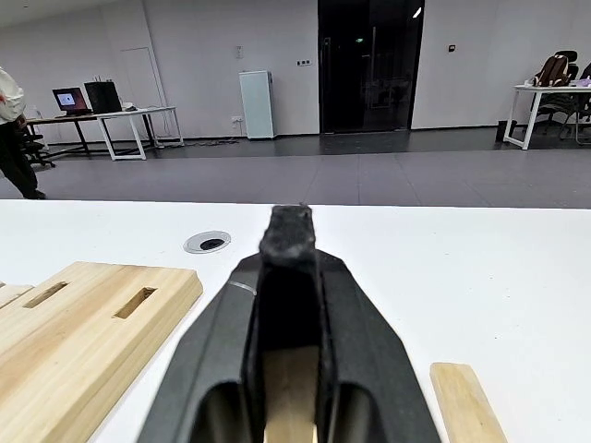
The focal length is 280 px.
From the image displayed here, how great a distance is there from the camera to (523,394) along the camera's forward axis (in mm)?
148

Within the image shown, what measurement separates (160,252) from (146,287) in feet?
0.34

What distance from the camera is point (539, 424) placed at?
0.439 ft

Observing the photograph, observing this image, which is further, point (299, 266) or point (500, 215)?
point (500, 215)

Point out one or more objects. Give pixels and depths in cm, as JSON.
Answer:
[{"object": "board", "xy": [83, 323], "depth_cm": 18.6}, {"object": "short wooden crossbar", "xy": [291, 387], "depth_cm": 7.0}]

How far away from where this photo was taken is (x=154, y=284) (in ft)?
0.72

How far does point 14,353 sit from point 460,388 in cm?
25.4

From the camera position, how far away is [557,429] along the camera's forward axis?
13.2cm

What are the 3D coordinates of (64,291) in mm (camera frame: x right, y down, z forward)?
(-181, 42, 220)

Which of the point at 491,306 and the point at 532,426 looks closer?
the point at 532,426

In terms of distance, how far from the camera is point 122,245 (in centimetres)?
33.3

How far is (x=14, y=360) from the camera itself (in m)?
0.16

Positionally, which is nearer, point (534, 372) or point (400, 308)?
point (534, 372)

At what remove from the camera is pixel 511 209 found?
34.1 centimetres

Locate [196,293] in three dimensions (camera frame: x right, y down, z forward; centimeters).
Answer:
(-8.2, 4.7, 23.2)

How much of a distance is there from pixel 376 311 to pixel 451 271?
0.21 meters

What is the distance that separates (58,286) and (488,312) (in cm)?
33.7

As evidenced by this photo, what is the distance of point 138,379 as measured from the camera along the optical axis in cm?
17.3
